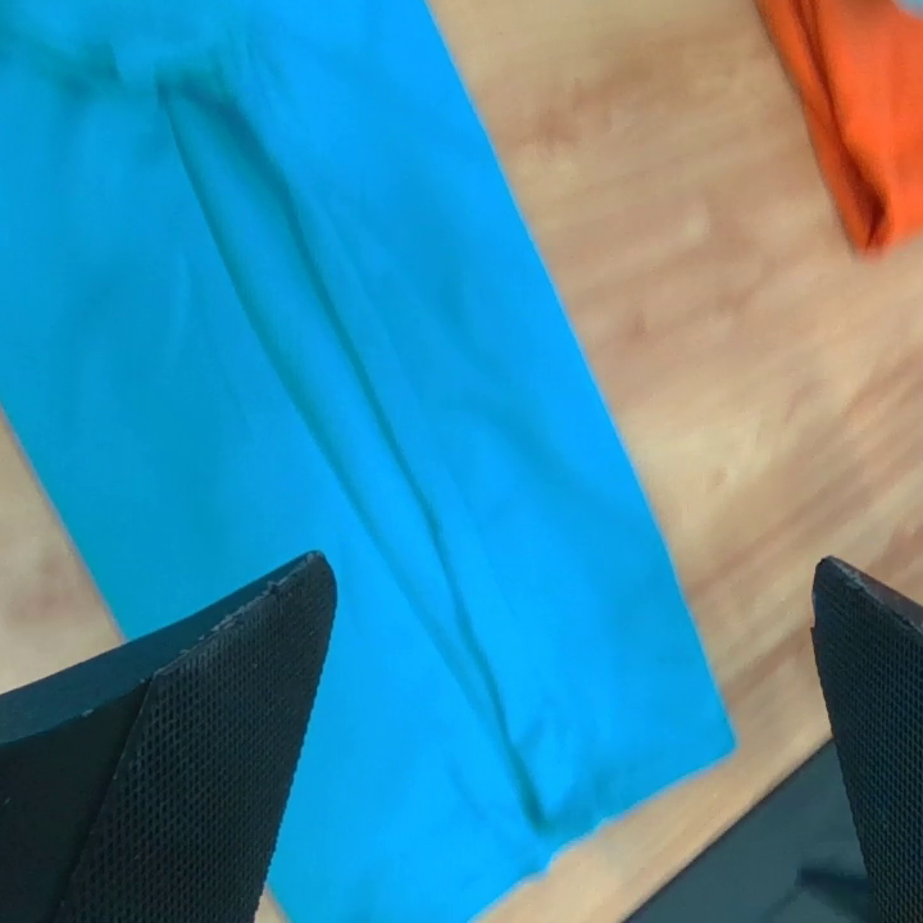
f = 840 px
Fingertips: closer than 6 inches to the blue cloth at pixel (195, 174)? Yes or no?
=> no
